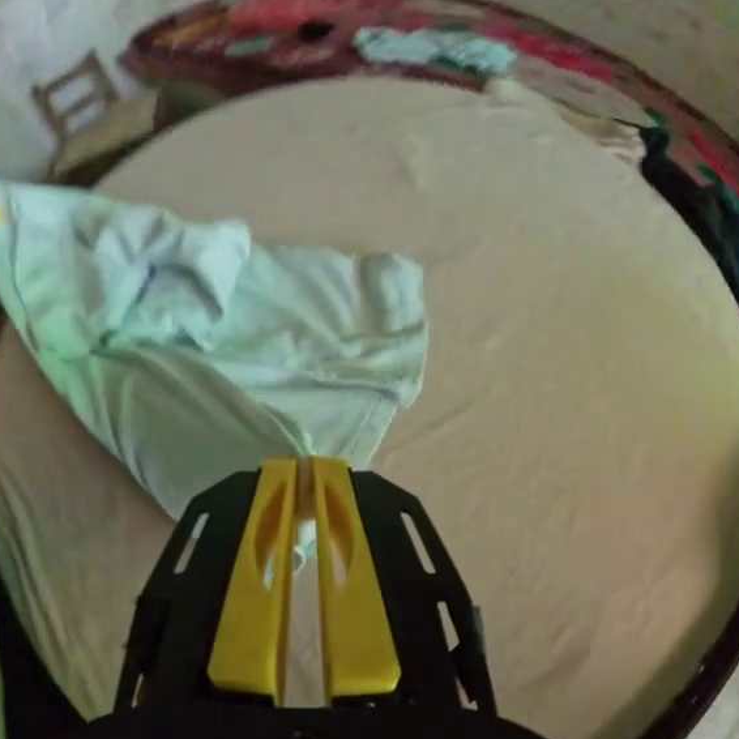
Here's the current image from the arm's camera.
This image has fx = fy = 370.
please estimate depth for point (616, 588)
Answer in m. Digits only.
0.259
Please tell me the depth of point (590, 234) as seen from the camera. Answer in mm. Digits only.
451
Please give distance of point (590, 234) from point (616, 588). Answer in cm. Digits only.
42.3
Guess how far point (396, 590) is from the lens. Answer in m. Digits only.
0.067
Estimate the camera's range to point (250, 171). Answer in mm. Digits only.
483
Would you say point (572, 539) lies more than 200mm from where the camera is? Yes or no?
Yes
